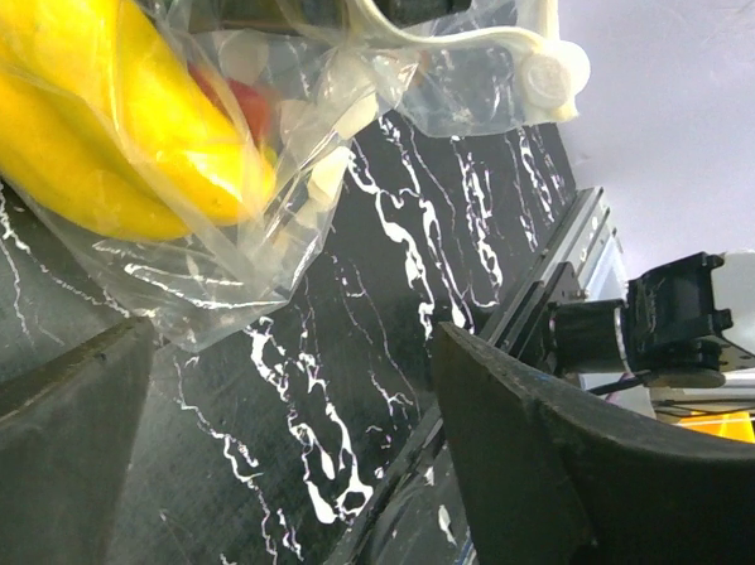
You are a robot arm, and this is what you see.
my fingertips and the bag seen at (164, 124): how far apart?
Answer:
6.8cm
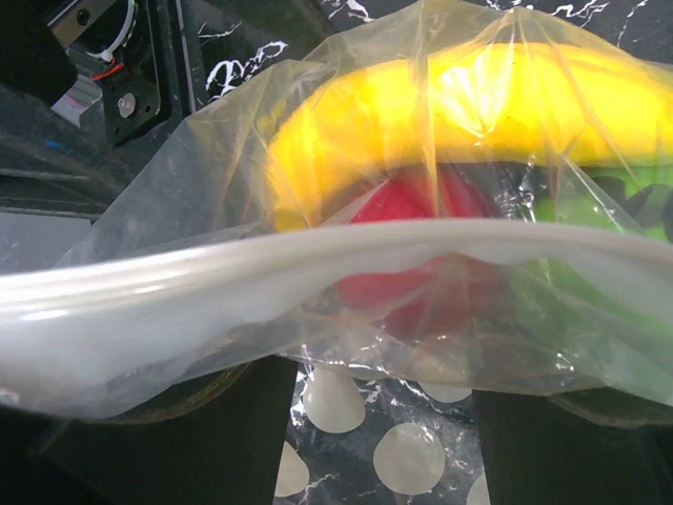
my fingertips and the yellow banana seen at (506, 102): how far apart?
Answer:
7.4cm
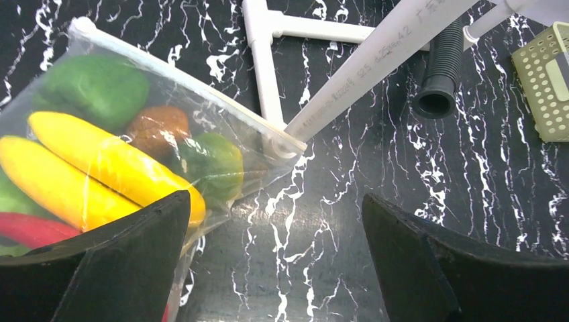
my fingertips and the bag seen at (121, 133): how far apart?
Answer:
15.7cm
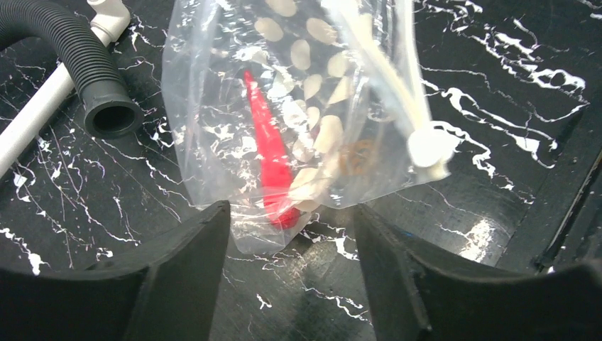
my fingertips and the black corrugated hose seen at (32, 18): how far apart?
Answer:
41.6cm
